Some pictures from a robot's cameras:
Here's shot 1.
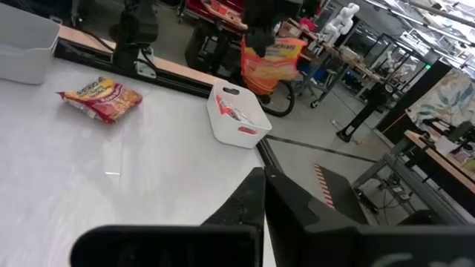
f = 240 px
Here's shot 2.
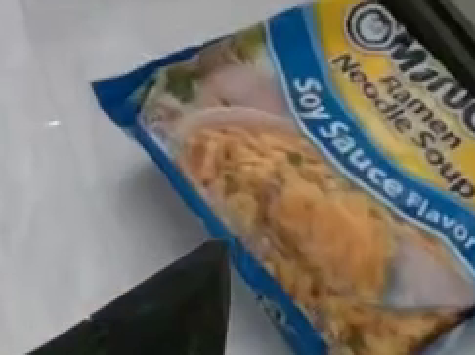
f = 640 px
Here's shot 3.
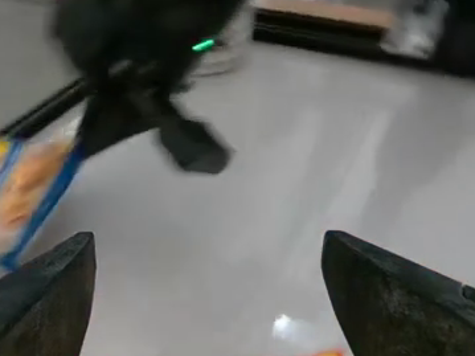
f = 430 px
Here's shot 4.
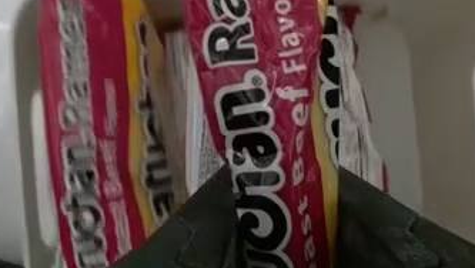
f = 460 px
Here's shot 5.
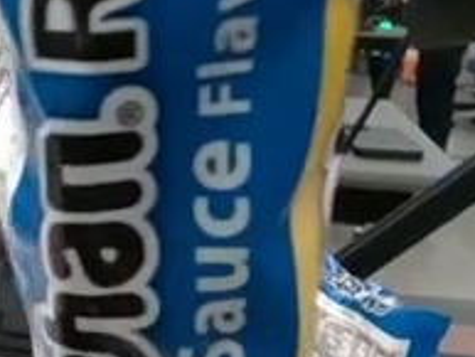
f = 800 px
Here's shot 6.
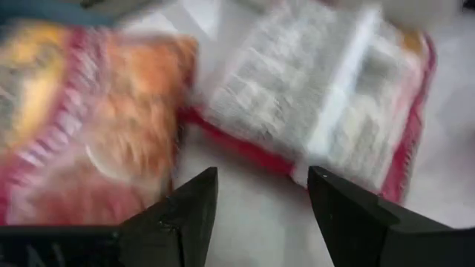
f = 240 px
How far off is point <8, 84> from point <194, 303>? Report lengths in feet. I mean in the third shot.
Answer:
7.6 ft
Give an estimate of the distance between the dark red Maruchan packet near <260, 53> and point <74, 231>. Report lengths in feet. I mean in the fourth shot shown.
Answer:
0.3 ft
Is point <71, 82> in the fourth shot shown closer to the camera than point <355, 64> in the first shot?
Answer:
yes
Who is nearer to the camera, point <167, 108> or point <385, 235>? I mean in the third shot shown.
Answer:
point <167, 108>
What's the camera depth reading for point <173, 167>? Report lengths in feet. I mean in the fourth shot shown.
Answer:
0.5 ft
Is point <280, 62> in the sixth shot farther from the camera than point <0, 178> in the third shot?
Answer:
no
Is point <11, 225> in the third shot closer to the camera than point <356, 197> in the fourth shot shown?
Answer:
no
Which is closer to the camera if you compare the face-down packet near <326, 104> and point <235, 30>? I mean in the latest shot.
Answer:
the face-down packet near <326, 104>
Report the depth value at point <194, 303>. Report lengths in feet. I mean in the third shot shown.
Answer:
1.0 ft
